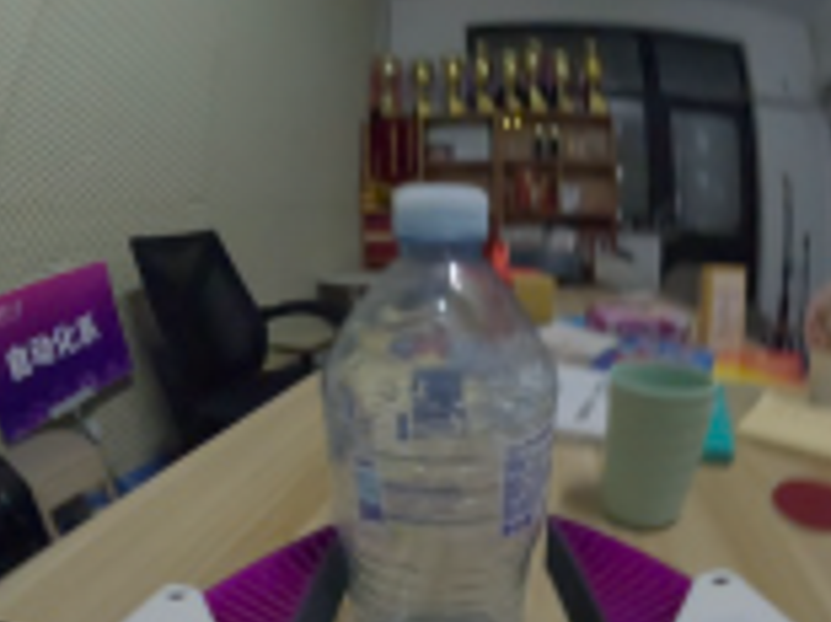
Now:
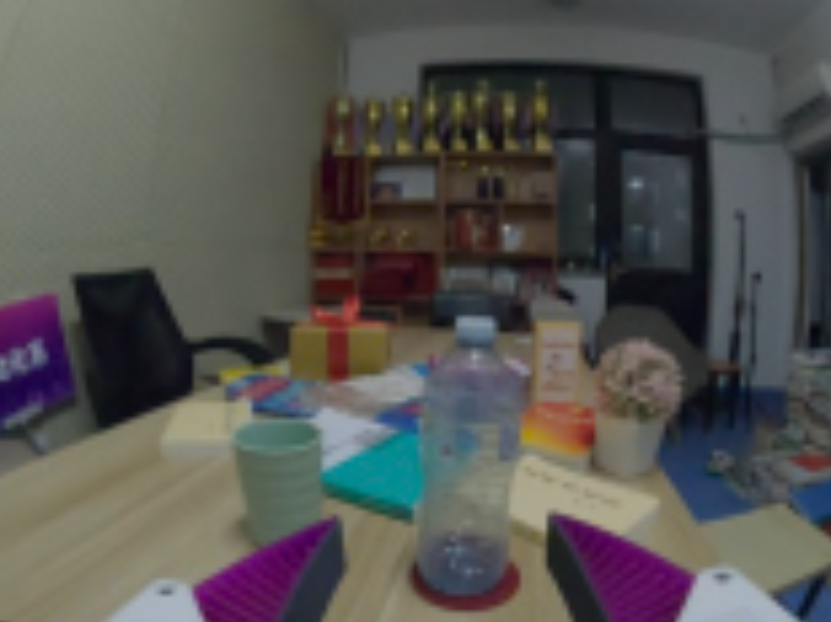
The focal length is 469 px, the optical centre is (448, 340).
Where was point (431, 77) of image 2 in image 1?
[477, 37]
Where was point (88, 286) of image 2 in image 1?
[148, 251]
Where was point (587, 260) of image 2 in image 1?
[642, 220]
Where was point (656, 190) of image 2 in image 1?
[705, 152]
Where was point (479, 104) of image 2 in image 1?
[532, 63]
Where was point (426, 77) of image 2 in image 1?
[471, 37]
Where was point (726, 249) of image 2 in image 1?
[774, 211]
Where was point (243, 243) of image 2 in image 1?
[299, 206]
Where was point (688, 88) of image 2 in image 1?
[731, 53]
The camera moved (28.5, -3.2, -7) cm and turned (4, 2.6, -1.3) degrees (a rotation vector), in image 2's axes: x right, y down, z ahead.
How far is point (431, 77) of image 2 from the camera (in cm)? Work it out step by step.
Match in image 1: (477, 37)
Lens distortion: too large to triangulate
Depth ≈ 349.1 cm
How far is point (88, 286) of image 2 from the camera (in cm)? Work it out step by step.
Match in image 1: (148, 251)
Lens distortion: too large to triangulate
Depth ≈ 131.6 cm
